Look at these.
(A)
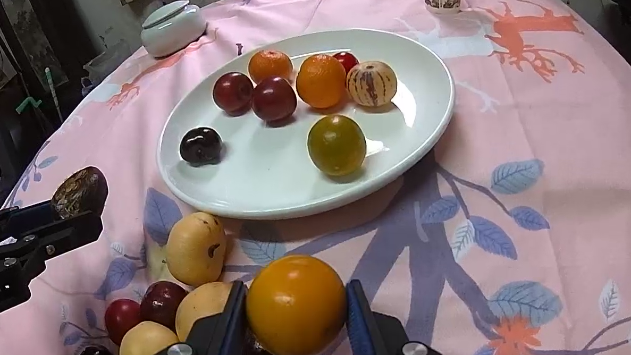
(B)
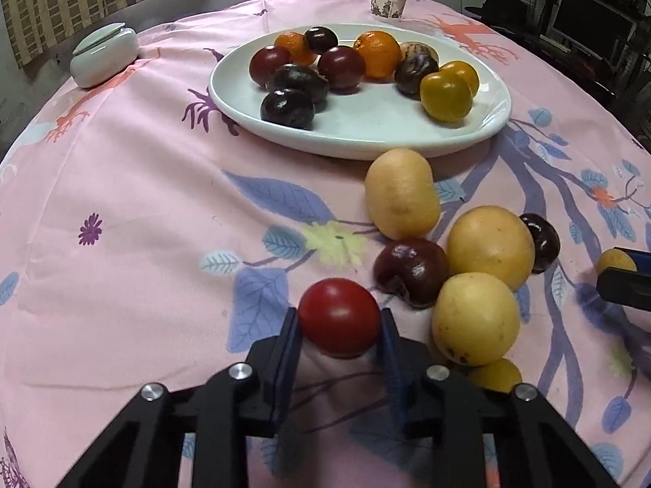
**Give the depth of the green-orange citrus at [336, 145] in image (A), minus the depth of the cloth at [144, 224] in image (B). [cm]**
4.2 centimeters

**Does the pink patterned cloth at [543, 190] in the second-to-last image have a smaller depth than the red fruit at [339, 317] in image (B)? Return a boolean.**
false

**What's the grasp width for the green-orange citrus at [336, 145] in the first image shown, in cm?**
around 3.8 centimeters

